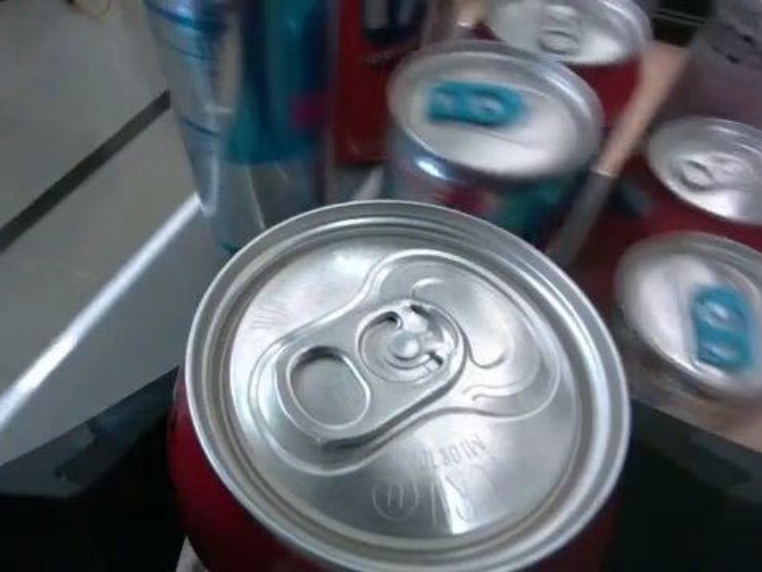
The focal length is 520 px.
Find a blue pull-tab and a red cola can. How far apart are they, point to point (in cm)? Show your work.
Blue pull-tab: pixel (480, 104), depth ≈ 13.0 cm
Red cola can: pixel (592, 34), depth ≈ 16.6 cm
Gap across the image ≈ 6.1 cm
Depth gap = 16.6 - 13.0 = 3.6 cm
Distance = sqrt(gap across the image^2 + depth gap^2) = sqrt(6.1^2 + 3.6^2) = 7.1 cm
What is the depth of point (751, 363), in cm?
12.9
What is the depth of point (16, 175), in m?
1.595
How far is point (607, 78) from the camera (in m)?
0.160
